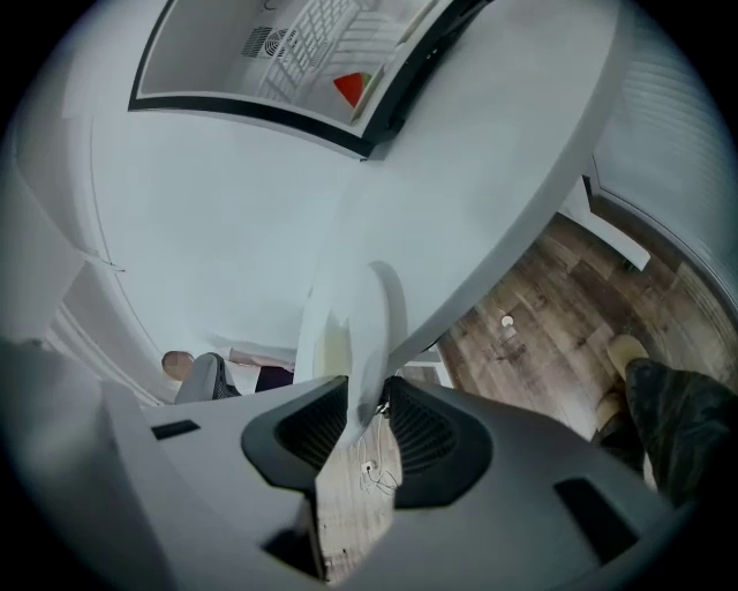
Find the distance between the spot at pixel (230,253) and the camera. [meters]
0.615 meters
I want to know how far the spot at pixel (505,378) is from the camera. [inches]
23.6 inches
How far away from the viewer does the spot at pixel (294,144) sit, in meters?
0.406 meters
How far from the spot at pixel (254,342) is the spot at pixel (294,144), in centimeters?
115.9 centimeters
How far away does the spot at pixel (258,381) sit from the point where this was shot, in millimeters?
849 millimeters
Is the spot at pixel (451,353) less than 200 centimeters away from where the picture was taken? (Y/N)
Y
